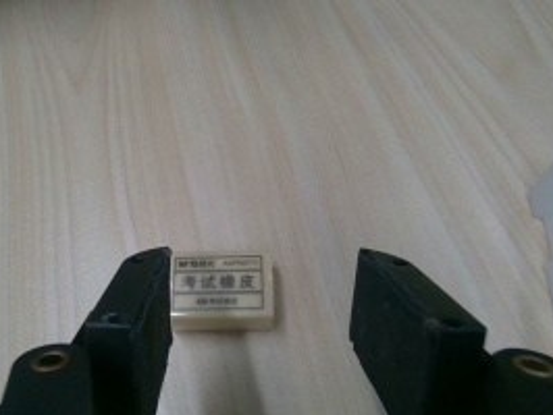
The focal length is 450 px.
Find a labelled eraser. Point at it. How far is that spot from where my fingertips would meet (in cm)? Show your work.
Where the fingertips would meet: pixel (253, 275), depth ≈ 11.2 cm
Labelled eraser: pixel (223, 281), depth ≈ 13.7 cm
Forward = object depth - fingertip depth = 13.7 - 11.2 = 2.5 cm
Right of the fingertips ≈ -0.7 cm
Down from the fingertips ≈ 0.3 cm
Distance = √(forward² + right² + down²) = √(2.5² + (-0.7)² + 0.3²) = 2.6 cm
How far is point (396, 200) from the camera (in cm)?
15.9
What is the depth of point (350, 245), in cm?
15.3
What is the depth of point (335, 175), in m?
0.17
